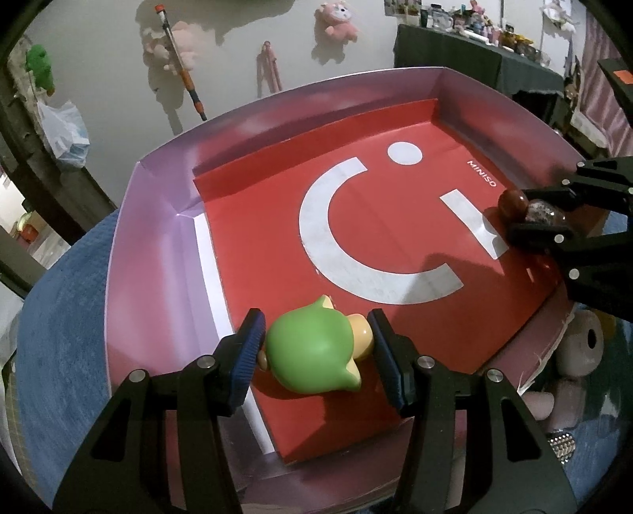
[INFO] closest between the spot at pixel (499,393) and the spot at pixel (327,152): the spot at pixel (499,393)
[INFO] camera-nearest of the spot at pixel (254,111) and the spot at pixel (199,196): the spot at pixel (254,111)
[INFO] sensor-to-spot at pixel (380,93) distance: 18.7 cm
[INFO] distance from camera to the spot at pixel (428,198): 17.0 cm
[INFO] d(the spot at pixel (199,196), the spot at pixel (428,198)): 19.1 cm
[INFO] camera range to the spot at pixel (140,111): 76.8 cm
